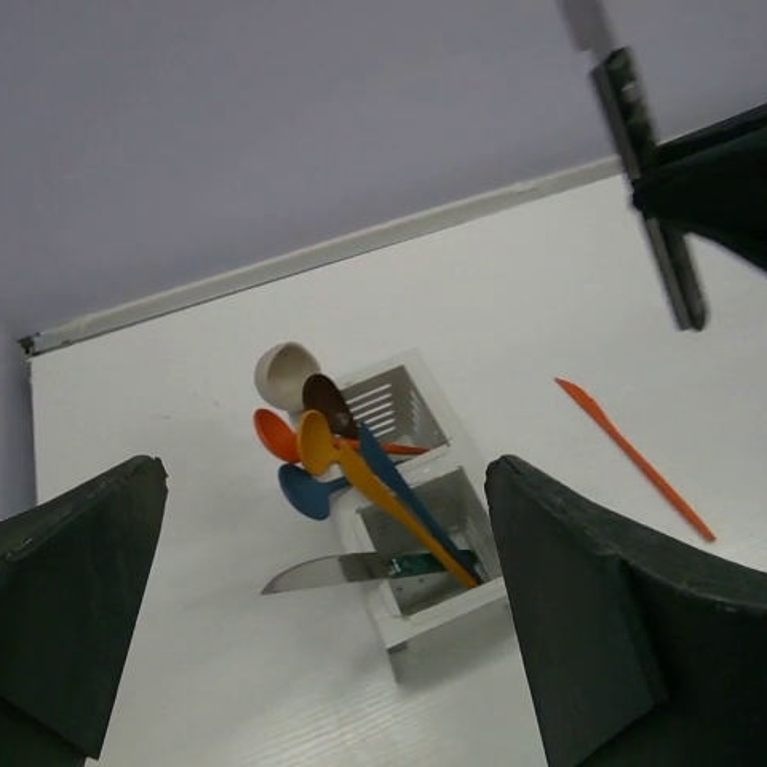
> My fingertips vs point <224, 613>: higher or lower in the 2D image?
higher
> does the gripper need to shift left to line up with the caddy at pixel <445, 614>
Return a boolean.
false
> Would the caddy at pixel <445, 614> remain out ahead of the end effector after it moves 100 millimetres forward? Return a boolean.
false
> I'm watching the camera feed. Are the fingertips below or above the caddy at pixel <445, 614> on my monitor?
above
